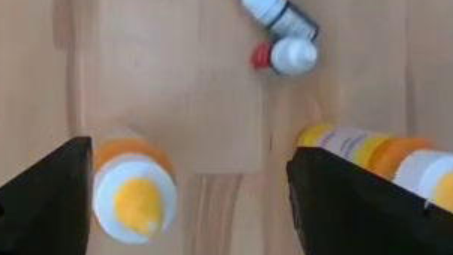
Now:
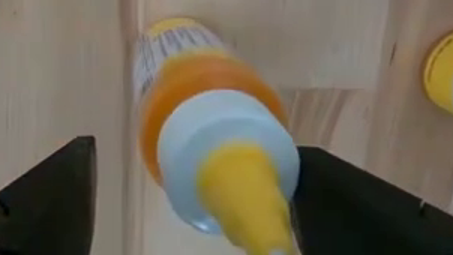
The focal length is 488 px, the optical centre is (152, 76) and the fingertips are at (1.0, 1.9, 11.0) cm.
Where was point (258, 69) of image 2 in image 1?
[171, 157]
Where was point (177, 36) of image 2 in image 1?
[108, 133]
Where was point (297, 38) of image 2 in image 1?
[200, 136]
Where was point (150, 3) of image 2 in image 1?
[90, 116]
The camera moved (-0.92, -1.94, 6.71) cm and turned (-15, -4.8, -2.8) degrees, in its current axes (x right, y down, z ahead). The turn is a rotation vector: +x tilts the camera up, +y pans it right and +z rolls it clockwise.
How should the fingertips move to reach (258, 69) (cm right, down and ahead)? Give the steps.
In image 1: (171, 157)
Lens distortion: small
Without the rotation = (171, 157) rotated by (15, 4.8, 2.8) degrees = (211, 30)
Parallax in x = 211 - 258 = -47 px
Pixels from centre = 211 - 152 = 59 px
Depth = (focal length * move right - pixels from centre * move ahead) / parallax = (488 * (-0.92) - 59 * 6.71) / (-47) = (-448.96 - 395.89) / (-47) = -844.85 / (-47) = 18.0 cm
Right of the camera = (x - centre x) * depth / focal length = (258 - 152) * 18.0 / 488 = 3.9 cm
Down from the camera = (y - centre y) * depth / focal length = (69 - 76) * 18.0 / 488 = -0.3 cm
From the fingertips = (right, down, depth) - fingertips = (3.9, -0.3, 18.0) - (1.0, 1.9, 11.0) = (2.9, -2.2, 7.0) cm
If I closed now, would that point be between the fingertips? no
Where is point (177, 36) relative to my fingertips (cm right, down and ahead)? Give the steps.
In image 1: (108, 133)
Lens distortion: small
Without the rotation = (108, 133) rotated by (15, 4.8, 2.8) degrees = (150, 3)
Parallax in y = 3 - 36 = -33 px
Pixels from centre = 3 - 76 = -73 px
Depth = (focal length * move down - pixels from centre * move ahead) / parallax = (488 * (-1.94) - (-73) * 6.71) / (-33) = (-946.72 - (-489.83)) / (-33) = -456.89 / (-33) = 13.8 cm
Right of the camera = (x - centre x) * depth / focal length = (177 - 152) * 13.8 / 488 = 0.7 cm
Down from the camera = (y - centre y) * depth / focal length = (36 - 76) * 13.8 / 488 = -1.1 cm
From the fingertips = (right, down, depth) - fingertips = (0.7, -1.1, 13.8) - (1.0, 1.9, 11.0) = (-0.3, -3.0, 2.8) cm
If I closed now, would that point be between the fingertips? no
